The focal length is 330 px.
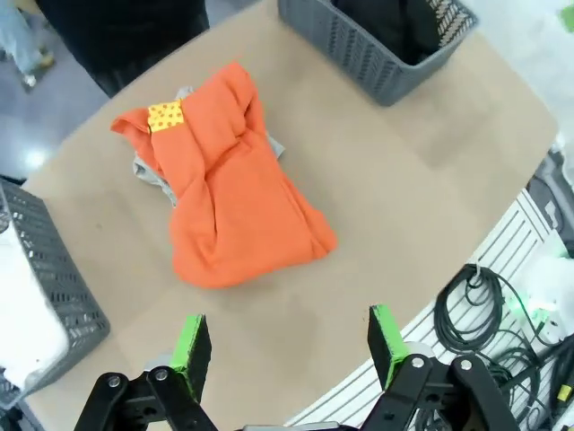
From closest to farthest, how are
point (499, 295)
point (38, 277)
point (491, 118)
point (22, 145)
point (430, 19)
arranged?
point (38, 277) → point (430, 19) → point (491, 118) → point (499, 295) → point (22, 145)

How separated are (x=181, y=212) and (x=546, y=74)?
180.4 cm

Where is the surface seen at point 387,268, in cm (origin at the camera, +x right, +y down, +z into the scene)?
(14.6, 7.5, 44.6)

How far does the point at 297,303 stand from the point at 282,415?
17.1cm

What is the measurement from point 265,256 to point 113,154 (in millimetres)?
311

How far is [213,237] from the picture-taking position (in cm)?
38.4

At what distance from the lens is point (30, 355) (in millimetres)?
317

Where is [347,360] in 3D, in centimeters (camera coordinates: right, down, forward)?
(8.6, 20.3, 42.2)

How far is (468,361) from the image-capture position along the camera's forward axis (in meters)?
0.09

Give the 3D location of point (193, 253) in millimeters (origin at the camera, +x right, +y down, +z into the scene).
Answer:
(-114, 45, 385)

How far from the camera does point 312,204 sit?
1.514 ft

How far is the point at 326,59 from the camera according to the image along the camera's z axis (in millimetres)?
510

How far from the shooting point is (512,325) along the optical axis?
1.840ft

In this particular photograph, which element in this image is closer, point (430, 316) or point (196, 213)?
point (196, 213)

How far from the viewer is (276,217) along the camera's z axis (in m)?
0.40

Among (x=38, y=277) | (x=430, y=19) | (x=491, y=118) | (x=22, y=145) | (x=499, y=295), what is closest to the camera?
(x=38, y=277)

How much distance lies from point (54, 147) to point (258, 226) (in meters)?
1.65

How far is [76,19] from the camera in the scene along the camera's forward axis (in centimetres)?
42.4

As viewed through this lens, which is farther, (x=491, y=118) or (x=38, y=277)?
(x=491, y=118)

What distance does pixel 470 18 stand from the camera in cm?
40.9

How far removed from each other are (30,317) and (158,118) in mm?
321

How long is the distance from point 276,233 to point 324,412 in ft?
1.27

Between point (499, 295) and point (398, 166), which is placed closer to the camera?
point (398, 166)
